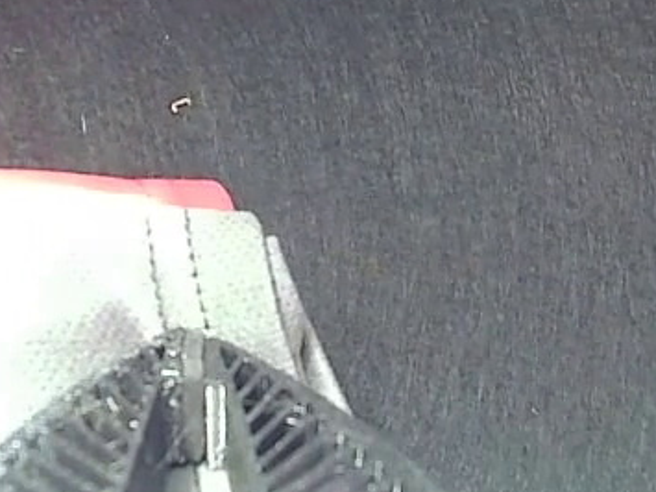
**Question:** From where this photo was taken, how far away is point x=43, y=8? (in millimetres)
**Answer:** Estimated at 170 millimetres.

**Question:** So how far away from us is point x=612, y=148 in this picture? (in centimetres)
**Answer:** It's 20 centimetres away.

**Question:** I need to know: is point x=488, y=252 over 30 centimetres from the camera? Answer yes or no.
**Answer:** No

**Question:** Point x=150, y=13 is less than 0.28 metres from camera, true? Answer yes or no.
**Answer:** Yes

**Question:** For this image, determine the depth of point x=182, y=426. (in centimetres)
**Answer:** 12 centimetres.

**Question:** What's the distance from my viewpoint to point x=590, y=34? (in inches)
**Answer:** Its depth is about 8 inches.

